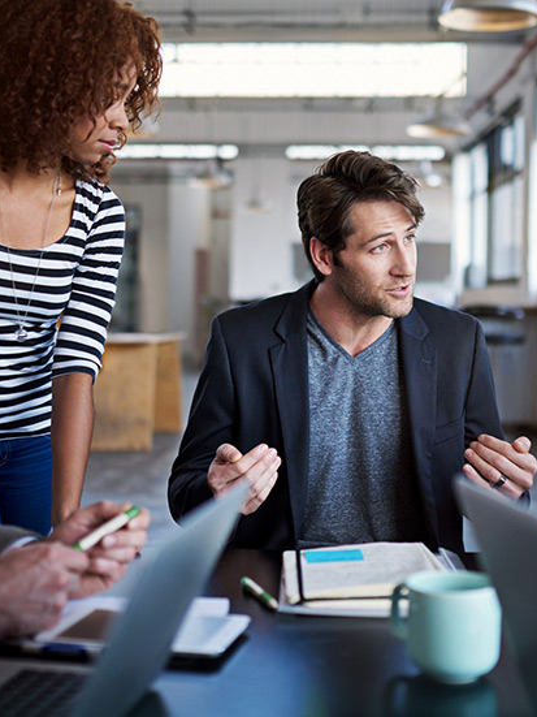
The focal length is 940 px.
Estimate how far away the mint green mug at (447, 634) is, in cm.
87.5
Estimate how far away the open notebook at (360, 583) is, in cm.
117.5
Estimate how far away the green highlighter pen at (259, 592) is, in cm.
114.1
